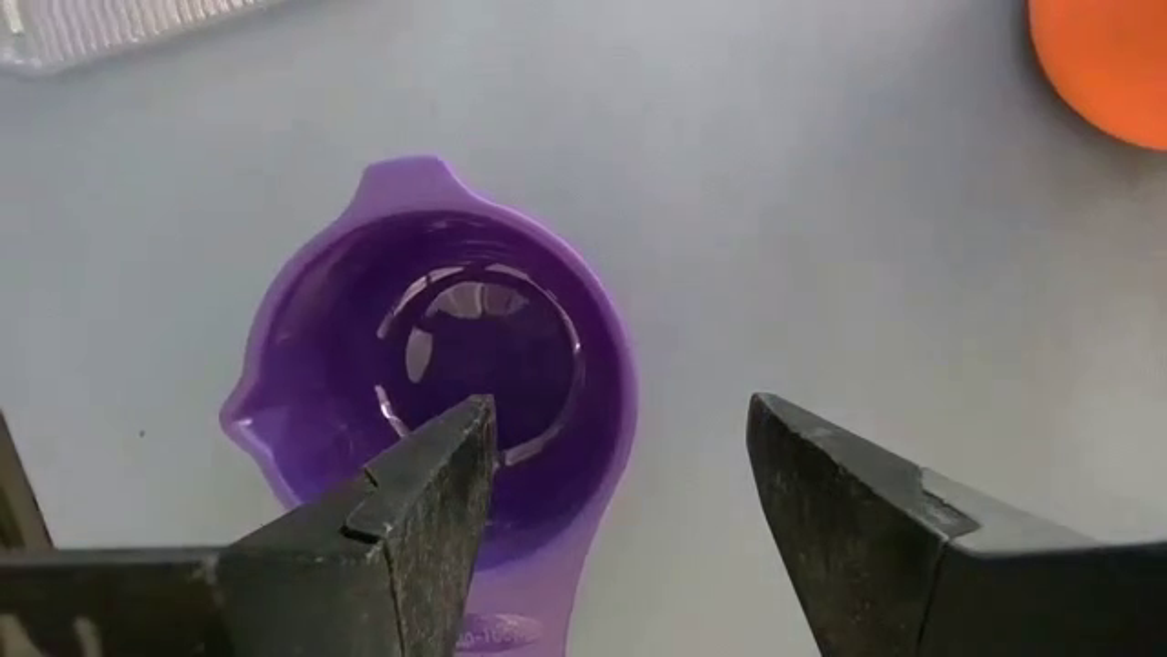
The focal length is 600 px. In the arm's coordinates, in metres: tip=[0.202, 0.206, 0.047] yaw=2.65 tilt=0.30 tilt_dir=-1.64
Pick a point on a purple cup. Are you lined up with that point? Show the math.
Purple cup: pixel (434, 303)
Spot straight below the gripper: (644, 377)
Gap right in the picture ≈ -0.056 m
Gap up in the picture ≈ 0.021 m
Picture right, in the arm's axes = (cos(yaw), sin(yaw)) = (cos(2.65), sin(2.65)) = (-0.882, 0.472)
Picture up, in the arm's axes = (-sin(yaw), cos(yaw)) = (-0.472, -0.882)
Move = gap right · picture right + gap up · picture up = -0.056 · (-0.882, 0.472) + 0.021 · (-0.472, -0.882) = (0.039, -0.045) m
Target = tip + move = (0.202, 0.206) + (0.039, -0.045) = (0.241, 0.161) m
Distance to move = √(0.039² + (-0.045)²) = 0.060 m
Lined up (within 0.02 m)? 0.060 ≥ 0.02, so no
